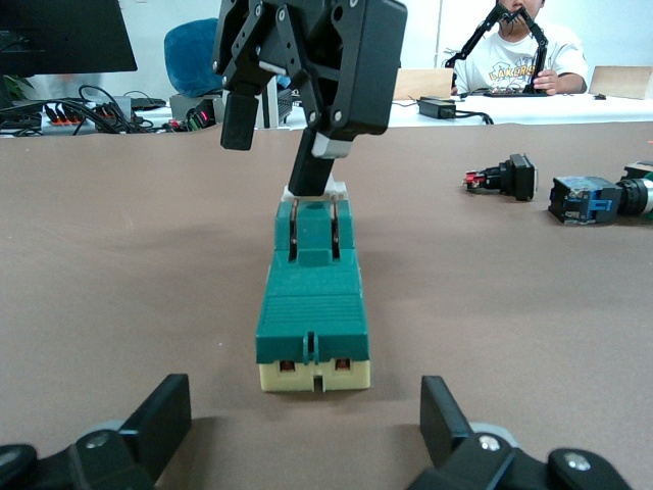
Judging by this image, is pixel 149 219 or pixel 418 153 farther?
pixel 418 153

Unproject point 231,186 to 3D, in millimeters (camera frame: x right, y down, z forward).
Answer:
(-105, -67, 420)

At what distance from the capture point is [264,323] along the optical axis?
0.509 feet

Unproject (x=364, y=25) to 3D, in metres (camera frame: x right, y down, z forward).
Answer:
(0.015, -0.096, 0.168)

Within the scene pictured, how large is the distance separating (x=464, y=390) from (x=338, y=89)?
0.467ft

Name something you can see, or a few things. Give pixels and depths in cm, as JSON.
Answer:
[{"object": "load switch", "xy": [311, 296], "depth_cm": 17.0}]

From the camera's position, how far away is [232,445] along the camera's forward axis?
0.139 m

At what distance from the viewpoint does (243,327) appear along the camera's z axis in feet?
0.657

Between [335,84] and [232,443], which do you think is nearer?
[232,443]

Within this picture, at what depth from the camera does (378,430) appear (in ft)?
0.472

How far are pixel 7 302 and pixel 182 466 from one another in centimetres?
16.6

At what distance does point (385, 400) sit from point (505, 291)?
11.2 centimetres

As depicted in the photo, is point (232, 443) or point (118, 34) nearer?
point (232, 443)

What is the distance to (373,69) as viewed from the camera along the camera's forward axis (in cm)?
17.7

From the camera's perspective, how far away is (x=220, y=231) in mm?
311

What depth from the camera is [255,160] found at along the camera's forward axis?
1.699 ft

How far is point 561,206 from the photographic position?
0.320 metres

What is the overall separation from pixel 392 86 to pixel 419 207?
7.16 inches
